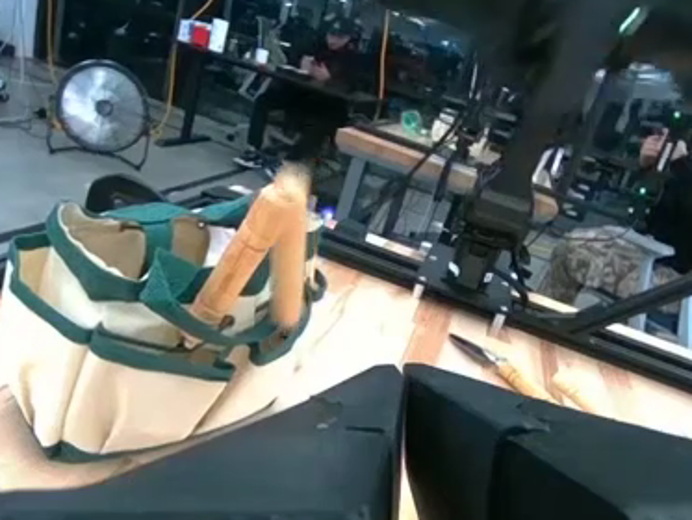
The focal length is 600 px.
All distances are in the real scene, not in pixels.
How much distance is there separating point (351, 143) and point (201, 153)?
297.8 cm

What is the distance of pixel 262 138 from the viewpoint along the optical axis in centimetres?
483.6

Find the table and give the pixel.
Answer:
(362,355)

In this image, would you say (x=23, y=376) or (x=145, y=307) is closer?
(x=145, y=307)

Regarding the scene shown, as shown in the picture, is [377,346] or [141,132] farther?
[141,132]

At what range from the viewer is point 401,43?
4672 mm

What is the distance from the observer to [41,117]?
4296 mm

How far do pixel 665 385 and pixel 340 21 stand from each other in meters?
4.65

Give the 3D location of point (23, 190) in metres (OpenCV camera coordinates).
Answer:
(-1.575, -0.337, 2.937)

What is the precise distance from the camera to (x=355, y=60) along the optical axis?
179.58 inches

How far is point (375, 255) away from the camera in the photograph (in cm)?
82.7

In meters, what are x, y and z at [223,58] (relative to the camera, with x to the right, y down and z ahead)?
(-0.870, -1.423, 4.336)

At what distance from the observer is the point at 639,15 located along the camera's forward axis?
0.31 meters

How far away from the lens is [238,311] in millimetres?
322

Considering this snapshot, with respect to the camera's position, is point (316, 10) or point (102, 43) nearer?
point (316, 10)

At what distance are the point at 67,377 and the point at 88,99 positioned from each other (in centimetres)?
370.2

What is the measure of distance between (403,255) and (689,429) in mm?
413

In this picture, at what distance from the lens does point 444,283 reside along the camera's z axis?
779 millimetres
